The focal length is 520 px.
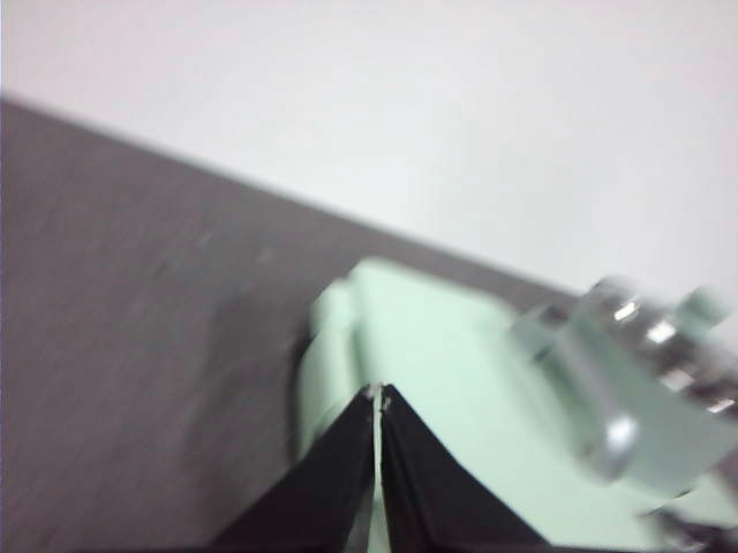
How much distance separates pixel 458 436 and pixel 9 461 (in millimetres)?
238

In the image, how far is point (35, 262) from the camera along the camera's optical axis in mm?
407

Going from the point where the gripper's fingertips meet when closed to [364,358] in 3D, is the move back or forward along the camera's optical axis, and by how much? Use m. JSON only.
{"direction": "forward", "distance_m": 0.215}

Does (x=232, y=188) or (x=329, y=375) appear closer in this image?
(x=329, y=375)

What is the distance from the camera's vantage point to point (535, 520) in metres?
0.268

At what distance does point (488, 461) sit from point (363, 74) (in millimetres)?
530

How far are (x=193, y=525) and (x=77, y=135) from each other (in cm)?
52.7

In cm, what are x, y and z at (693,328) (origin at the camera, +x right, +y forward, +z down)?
(24.2, 40.3, 4.0)

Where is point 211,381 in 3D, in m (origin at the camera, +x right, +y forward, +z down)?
(-0.119, 0.376, 0.075)

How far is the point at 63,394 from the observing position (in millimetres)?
318

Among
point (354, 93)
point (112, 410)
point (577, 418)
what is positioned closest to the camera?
point (112, 410)

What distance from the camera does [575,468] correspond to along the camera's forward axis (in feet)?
1.035

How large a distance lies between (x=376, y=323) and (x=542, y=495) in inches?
5.82

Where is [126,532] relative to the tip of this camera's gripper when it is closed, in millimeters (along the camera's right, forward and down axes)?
(-128, 142, 100)

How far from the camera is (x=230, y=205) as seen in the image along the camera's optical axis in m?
0.636

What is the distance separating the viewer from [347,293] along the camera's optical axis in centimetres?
40.0

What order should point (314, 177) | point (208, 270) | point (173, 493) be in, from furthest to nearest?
point (314, 177), point (208, 270), point (173, 493)

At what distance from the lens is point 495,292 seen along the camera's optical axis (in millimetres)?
744

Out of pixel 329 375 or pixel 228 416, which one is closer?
pixel 329 375

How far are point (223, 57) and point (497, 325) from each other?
18.14 inches

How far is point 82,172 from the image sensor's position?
55.6 cm

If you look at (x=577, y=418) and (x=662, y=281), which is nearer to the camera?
(x=577, y=418)

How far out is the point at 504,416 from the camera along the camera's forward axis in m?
0.332

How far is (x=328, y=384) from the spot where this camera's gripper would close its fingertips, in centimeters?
20.3

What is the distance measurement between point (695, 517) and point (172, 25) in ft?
2.283

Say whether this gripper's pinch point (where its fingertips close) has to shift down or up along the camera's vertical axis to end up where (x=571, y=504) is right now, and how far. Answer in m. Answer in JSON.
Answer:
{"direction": "down", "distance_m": 0.095}

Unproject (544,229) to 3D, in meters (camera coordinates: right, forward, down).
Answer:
(0.267, 0.837, -0.076)
